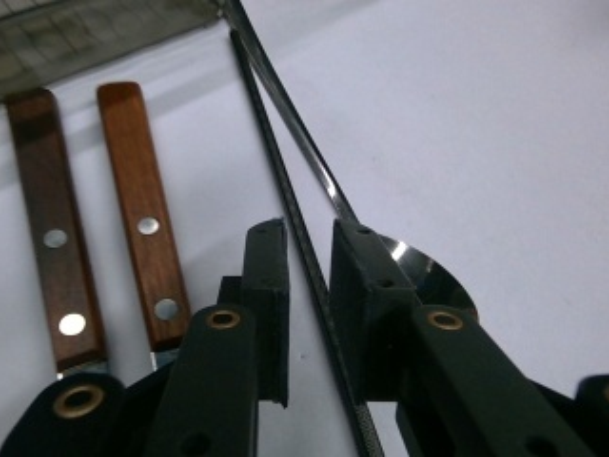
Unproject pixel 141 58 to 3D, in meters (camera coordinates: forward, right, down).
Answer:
(0.168, -0.069, -0.072)

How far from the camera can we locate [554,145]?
0.201 m

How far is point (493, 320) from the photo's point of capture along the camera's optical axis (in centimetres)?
15.1

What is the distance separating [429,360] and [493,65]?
7.93 inches

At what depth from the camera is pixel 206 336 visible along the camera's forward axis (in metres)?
0.064

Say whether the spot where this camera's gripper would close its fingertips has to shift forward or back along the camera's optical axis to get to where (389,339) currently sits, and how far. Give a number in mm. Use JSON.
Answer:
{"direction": "back", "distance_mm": 37}

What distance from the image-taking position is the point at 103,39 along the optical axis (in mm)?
149

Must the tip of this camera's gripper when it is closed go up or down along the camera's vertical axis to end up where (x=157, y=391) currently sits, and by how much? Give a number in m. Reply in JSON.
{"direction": "down", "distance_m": 0.017}

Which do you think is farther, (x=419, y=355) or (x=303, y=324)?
(x=303, y=324)

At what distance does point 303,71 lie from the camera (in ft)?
0.611

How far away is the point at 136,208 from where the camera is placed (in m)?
0.127

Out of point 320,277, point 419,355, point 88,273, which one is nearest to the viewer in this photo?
point 419,355

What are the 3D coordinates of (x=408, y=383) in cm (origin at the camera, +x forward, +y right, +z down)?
(7.4, 1.8, 2.7)

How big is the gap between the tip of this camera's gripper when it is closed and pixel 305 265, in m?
0.030

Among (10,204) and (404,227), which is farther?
(404,227)

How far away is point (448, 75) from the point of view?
0.207 meters

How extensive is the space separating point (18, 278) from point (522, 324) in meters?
0.169

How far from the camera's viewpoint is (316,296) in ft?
0.456

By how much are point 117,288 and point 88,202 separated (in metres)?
0.033

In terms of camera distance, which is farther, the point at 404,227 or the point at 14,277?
the point at 404,227

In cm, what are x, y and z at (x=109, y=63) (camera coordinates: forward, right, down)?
(16.2, -8.0, -6.7)

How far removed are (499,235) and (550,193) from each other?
38 mm

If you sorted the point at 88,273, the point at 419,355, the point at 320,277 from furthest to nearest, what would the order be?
the point at 320,277 → the point at 88,273 → the point at 419,355

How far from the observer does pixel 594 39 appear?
25.1 centimetres

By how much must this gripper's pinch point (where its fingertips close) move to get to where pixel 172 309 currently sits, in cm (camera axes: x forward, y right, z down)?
(0.2, -3.9, 1.6)

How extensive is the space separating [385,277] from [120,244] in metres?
0.091

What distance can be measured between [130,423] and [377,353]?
44 mm
